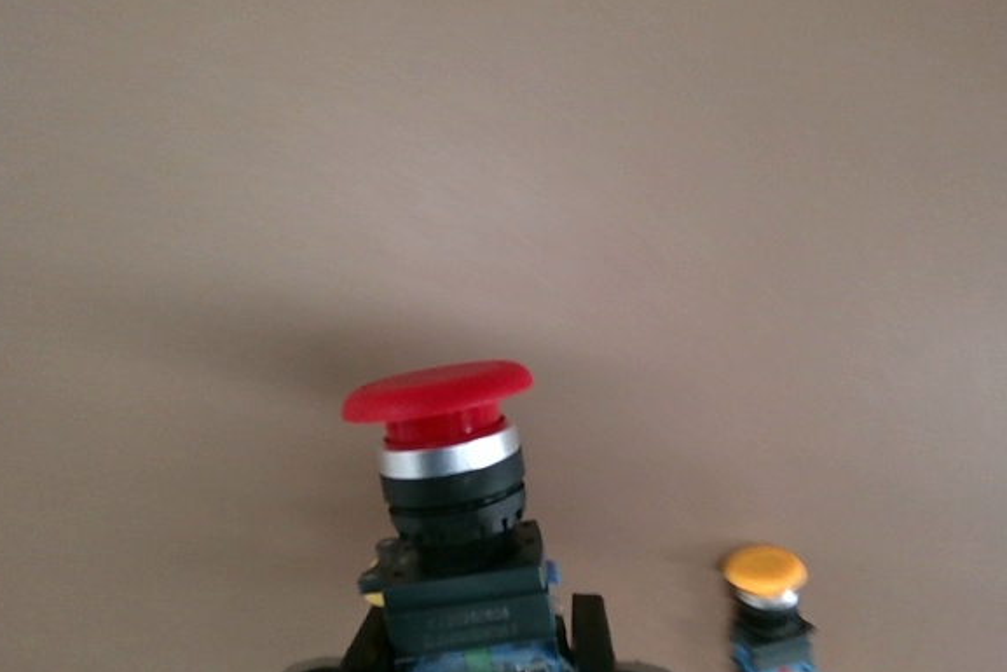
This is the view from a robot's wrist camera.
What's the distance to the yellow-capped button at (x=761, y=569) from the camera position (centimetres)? Its depth is about 36.0 centimetres.
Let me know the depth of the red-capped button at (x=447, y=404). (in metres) Close to 0.134 metres.
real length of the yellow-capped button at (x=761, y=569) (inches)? Around 1.7 inches, longest side.
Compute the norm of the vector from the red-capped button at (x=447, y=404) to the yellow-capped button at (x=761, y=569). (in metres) About 0.281 metres.
